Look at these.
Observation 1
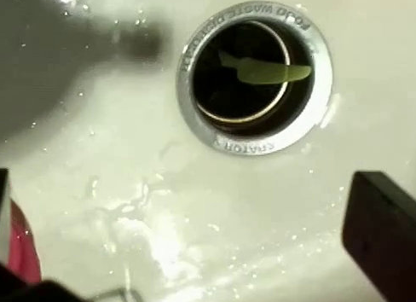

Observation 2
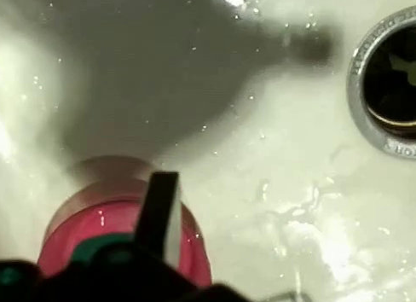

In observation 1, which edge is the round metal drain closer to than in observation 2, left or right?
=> Left
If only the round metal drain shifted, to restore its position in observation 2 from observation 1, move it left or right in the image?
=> Right
